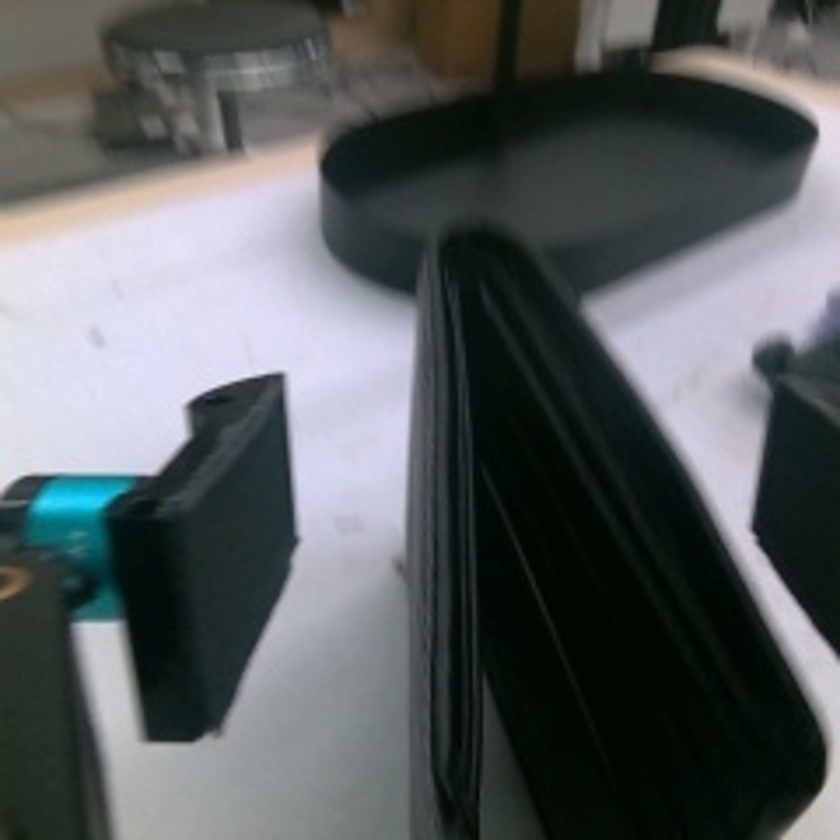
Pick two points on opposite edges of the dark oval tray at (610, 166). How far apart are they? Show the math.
Actual span: about 24.0 cm
Edges: (323, 182), (796, 182)
Apparent span = 796 - 323 = 473 px
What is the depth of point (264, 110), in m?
2.306
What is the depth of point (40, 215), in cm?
35.5
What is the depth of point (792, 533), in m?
0.101
